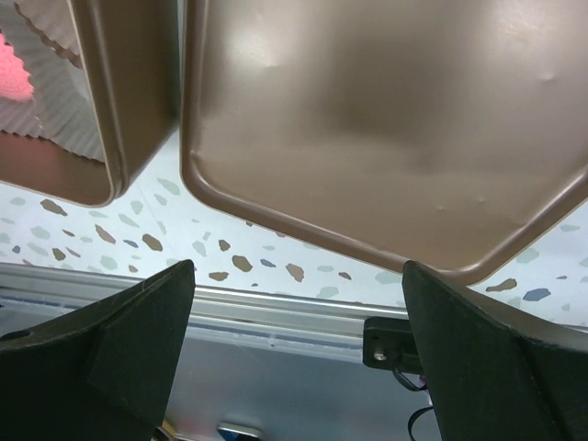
Operator: Can you tell how far the tin at x=102, y=100 is from the camera in centimeters? Roughly is fine.
Robot: 12cm
Operator: Pixel x=107, y=92 — depth in centimeters? Roughly is fine.
Robot: 12cm
Operator: Roughly how much farther back than pixel x=164, y=102 is pixel x=96, y=256 in centimeters? Roughly is fine.
Robot: 14cm
Operator: Let me know how far beyond pixel x=362, y=84 pixel x=378, y=356 sits along the viewing direction. I need it in centimeters. Roughly is fine.
Robot: 15cm
Operator: Looking at this photo, what's the depth of the lid at x=386, y=119 in centimeters? Roughly is fine.
Robot: 17cm
